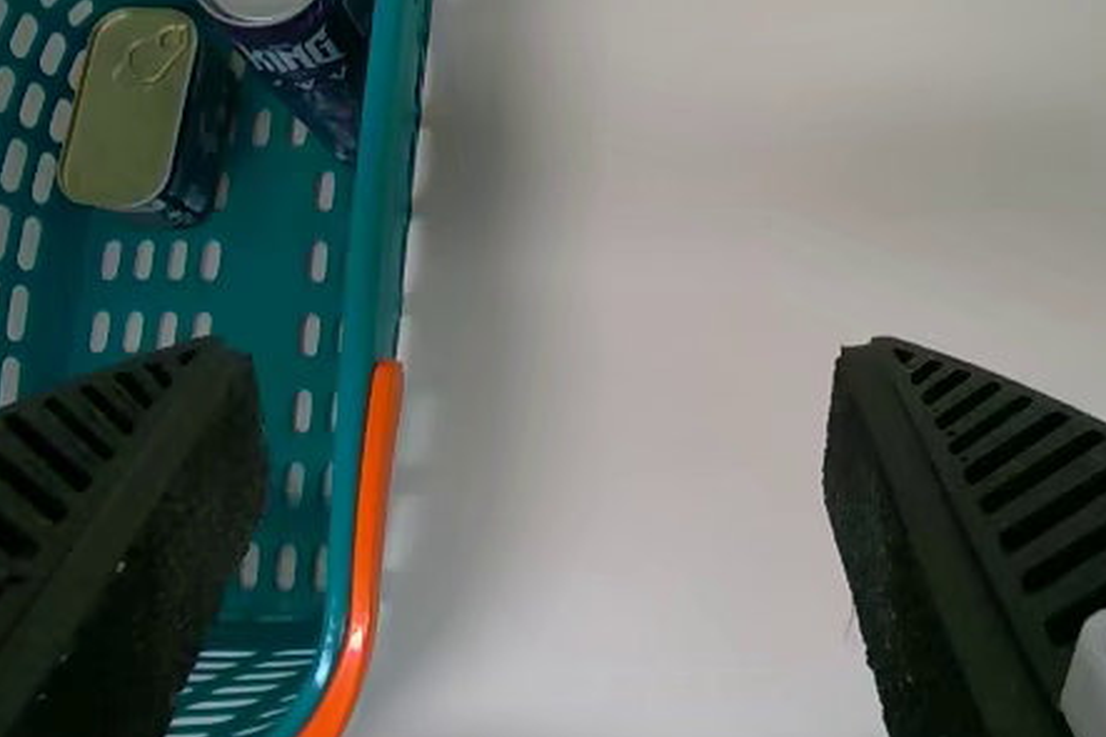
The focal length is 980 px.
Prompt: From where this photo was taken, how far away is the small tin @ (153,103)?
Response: Depth: 45.7 cm.

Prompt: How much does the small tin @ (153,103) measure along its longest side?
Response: Maybe 10.2 cm.

